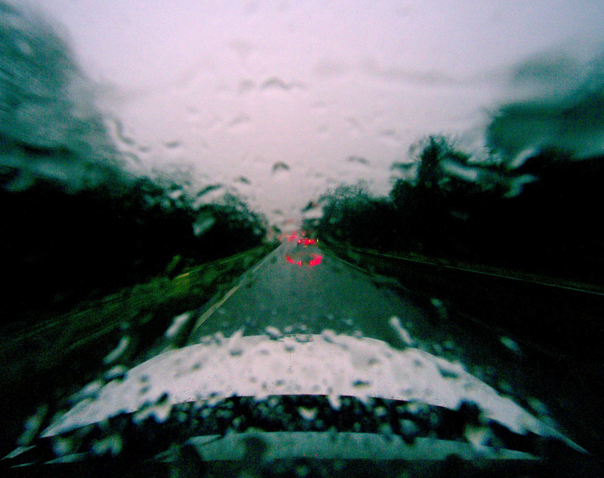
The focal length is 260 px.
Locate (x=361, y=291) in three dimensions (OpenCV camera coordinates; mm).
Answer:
(1638, 1444, 7423)

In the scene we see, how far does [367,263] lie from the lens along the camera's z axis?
46.5ft

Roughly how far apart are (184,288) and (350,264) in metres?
9.57

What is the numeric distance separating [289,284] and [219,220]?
950 inches

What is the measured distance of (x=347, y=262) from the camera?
15.8m

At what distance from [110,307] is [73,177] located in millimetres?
10487

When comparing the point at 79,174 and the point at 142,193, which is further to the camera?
the point at 142,193

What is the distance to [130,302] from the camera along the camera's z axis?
622 centimetres

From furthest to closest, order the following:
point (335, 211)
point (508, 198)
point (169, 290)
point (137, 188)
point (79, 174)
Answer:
point (335, 211), point (508, 198), point (137, 188), point (79, 174), point (169, 290)

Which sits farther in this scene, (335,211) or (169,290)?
(335,211)

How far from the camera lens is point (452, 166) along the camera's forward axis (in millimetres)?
18998

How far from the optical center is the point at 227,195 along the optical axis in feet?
121

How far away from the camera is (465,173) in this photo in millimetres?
18418

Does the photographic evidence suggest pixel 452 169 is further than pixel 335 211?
No

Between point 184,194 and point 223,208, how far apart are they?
15.7 meters

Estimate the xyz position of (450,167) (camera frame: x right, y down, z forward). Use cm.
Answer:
(1028, -492, 1885)

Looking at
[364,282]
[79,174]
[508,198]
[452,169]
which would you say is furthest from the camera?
[452,169]

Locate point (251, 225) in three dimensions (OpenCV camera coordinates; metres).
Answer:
(-9.76, -2.47, 49.96)

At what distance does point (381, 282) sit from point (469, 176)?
1415cm

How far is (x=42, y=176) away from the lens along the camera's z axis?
949cm

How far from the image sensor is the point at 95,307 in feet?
19.0

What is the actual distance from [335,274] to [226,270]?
5.04 meters

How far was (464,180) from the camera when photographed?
18802 millimetres
